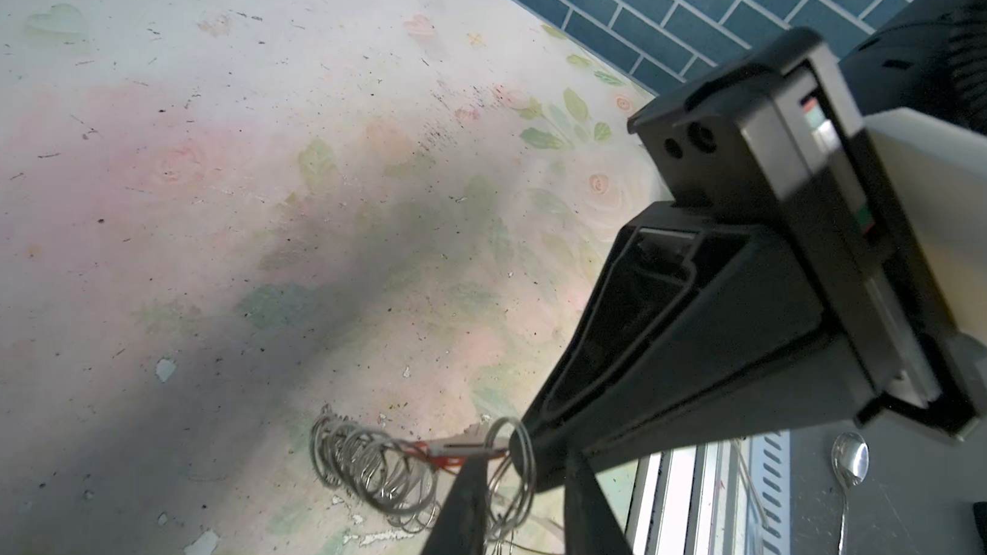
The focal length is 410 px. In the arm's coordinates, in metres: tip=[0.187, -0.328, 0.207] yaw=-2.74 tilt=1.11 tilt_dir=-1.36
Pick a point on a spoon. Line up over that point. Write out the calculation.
Spoon: pixel (853, 476)
Going straight down, the gripper lands at: (409, 499)
Error right in the image ≈ 0.385 m
Error up in the image ≈ 0.022 m
Image right, in the arm's axes = (cos(yaw), sin(yaw)) = (cos(-2.74), sin(-2.74)) = (-0.920, -0.391)
Image up, in the arm's axes = (-sin(yaw), cos(yaw)) = (0.391, -0.920)
Move = error right × image right + error up × image up = 0.385 × (-0.920, -0.391) + 0.022 × (0.391, -0.920) = (-0.346, -0.171) m
Goal = tip + move = (0.187, -0.328) + (-0.346, -0.171) = (-0.159, -0.499) m
Length of the move = √((-0.346)² + (-0.171)²) = 0.386 m
Lined up already (within 0.02 m)? 0.386 ≥ 0.02, so no
